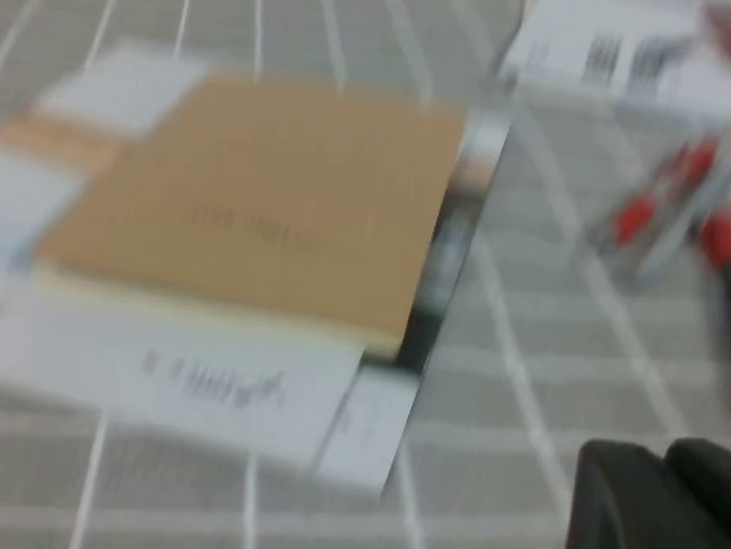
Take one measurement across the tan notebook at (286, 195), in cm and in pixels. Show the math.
Real size ~ 14.0 cm
Edges: (125, 154), (430, 233)
Size in the image = sqrt((430 - 125)**2 + (233 - 154)**2) = 315 px
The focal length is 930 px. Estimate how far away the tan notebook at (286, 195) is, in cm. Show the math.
Depth = focal length * real size / size in the image = 930 * 14.0 / 315 = 41.3 cm
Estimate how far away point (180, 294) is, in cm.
34.0
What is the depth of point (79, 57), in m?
0.538
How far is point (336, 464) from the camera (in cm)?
29.3
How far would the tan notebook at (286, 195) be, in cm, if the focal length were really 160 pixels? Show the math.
Depth = focal length * real size / size in the image = 160 * 14.0 / 315 = 7.1 cm
